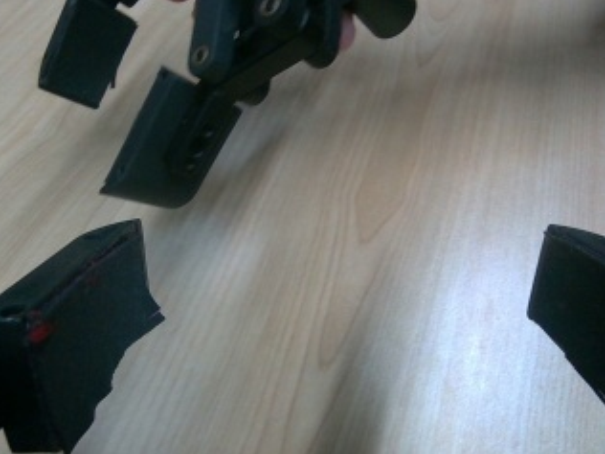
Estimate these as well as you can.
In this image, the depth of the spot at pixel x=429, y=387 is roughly 162 millimetres.
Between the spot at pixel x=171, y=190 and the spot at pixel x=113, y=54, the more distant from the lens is the spot at pixel x=113, y=54.
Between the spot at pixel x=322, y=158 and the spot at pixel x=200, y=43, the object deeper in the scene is the spot at pixel x=322, y=158.
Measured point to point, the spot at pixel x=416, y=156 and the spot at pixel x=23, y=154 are 210 millimetres apart.
